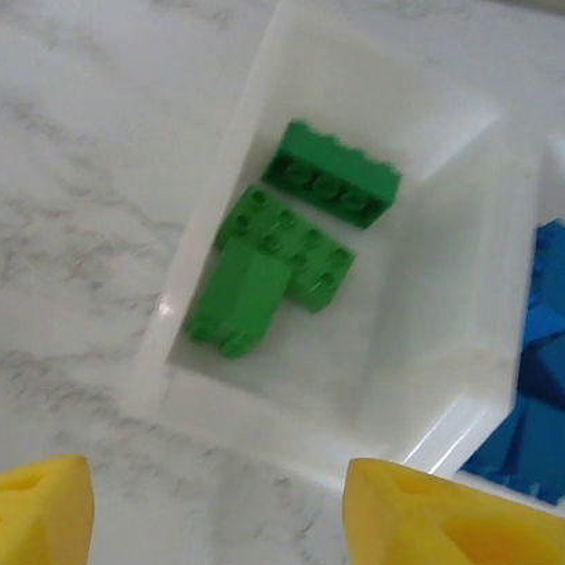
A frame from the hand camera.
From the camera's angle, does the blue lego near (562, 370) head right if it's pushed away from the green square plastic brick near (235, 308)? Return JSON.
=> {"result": "yes"}
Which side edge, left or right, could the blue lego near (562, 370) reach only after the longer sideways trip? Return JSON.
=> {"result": "left"}
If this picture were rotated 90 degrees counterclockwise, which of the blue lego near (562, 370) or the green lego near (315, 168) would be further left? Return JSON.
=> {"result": "the green lego"}
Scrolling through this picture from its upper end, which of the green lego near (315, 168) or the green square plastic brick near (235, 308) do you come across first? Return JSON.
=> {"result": "the green lego"}
